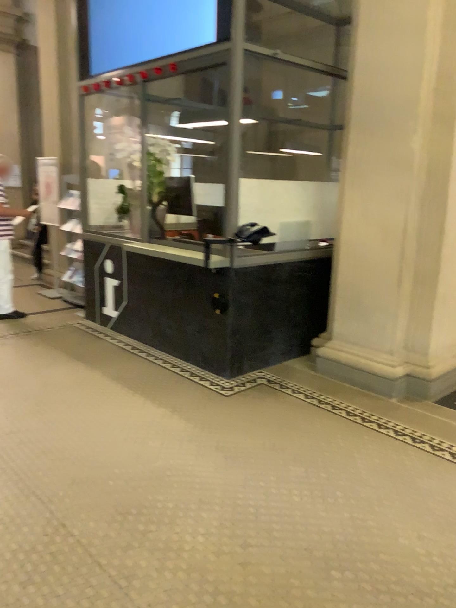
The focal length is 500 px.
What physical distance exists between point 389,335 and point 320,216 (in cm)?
134

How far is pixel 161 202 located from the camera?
488 centimetres

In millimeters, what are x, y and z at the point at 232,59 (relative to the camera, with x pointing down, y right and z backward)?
(-1712, 27, -3547)

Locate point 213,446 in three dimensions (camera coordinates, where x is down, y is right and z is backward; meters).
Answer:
(0.86, -0.09, -3.00)

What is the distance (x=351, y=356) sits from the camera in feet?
13.0

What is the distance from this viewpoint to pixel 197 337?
4266 millimetres

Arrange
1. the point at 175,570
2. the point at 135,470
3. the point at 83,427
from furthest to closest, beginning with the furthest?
the point at 83,427
the point at 135,470
the point at 175,570

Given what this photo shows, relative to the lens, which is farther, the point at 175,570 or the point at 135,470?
the point at 135,470

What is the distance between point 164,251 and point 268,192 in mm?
977

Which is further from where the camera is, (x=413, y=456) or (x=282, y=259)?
(x=282, y=259)

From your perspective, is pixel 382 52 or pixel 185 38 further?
pixel 185 38

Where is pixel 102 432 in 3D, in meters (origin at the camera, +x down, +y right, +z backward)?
(0.81, -0.79, -3.12)

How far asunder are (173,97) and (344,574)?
13.1 feet

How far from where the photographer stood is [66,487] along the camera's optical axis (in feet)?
8.37

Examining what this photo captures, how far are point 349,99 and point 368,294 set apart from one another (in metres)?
1.48

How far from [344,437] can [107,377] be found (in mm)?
1911

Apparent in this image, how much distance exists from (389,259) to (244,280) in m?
1.11

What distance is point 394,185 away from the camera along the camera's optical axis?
3613mm

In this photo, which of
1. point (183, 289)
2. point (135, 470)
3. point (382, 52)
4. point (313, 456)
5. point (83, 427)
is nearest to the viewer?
point (135, 470)

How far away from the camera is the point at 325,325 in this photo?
472 centimetres

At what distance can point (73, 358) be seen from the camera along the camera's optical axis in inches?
173

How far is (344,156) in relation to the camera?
3.90m

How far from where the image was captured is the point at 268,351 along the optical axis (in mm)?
4352
